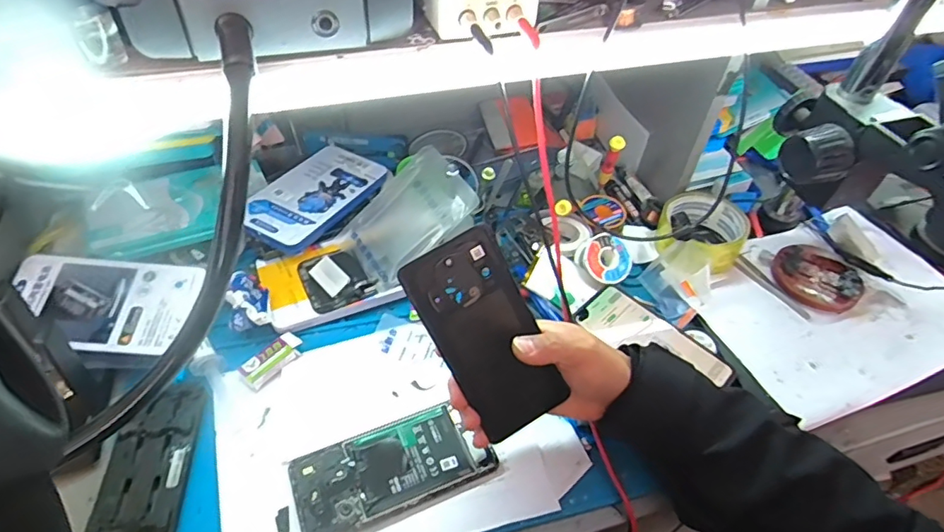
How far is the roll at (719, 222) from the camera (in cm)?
59.7
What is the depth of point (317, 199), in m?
0.604
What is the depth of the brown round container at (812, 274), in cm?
59.6
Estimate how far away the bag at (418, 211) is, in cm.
55.9
